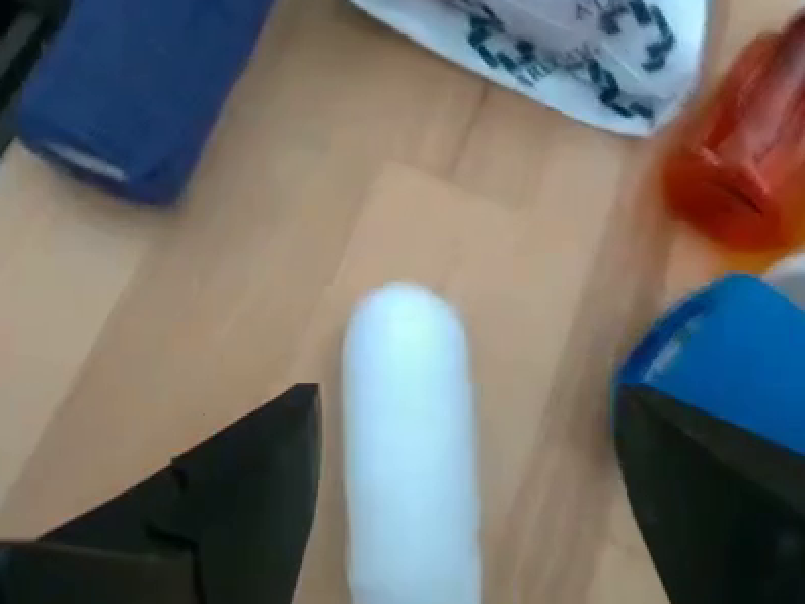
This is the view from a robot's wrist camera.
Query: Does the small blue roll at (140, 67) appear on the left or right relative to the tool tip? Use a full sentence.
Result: For alignment with the small blue roll at (140, 67), the direction of travel is left.
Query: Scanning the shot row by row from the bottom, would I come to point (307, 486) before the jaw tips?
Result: Yes.
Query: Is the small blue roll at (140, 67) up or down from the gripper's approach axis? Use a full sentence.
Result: In the gripper's frame, the vertical direction toward the small blue roll at (140, 67) is up.
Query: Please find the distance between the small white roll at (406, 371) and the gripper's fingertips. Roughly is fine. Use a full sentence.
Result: The distance separating the small white roll at (406, 371) from the fingertips is 4 cm.
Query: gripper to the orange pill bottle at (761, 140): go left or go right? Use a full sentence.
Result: In this image, the orange pill bottle at (761, 140) sits on the gripper's right.
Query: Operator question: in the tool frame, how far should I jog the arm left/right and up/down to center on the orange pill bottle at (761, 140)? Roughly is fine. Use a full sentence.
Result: The sideways and vertical offset from the gripper's axis to the orange pill bottle at (761, 140) is 9 cm right and 3 cm up.
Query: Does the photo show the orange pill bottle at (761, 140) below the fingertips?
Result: No.
